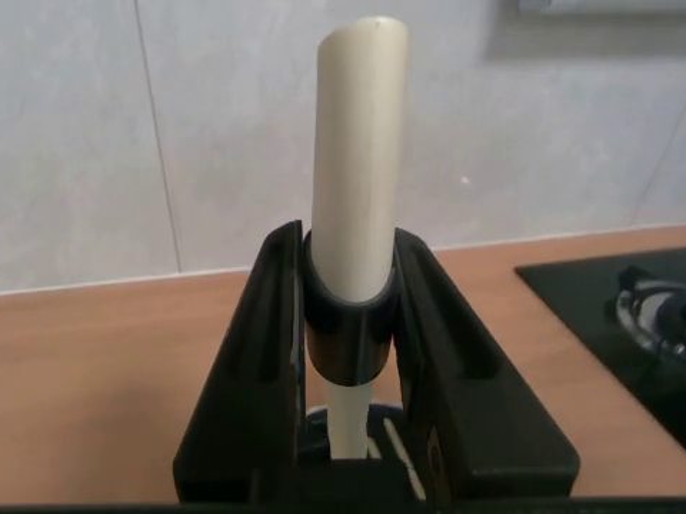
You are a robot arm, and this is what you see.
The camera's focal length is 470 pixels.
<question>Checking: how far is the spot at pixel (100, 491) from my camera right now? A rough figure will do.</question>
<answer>Around 15 inches.</answer>
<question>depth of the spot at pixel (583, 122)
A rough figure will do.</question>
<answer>Around 29 inches.</answer>
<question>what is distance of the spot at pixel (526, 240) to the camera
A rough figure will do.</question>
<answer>Around 34 inches.</answer>
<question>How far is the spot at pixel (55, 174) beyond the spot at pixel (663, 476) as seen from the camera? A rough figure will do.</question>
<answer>Around 4 inches.</answer>
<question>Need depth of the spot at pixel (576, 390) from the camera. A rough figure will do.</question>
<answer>Around 22 inches.</answer>
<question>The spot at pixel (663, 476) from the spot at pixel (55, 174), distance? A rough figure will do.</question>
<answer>Around 30 inches.</answer>
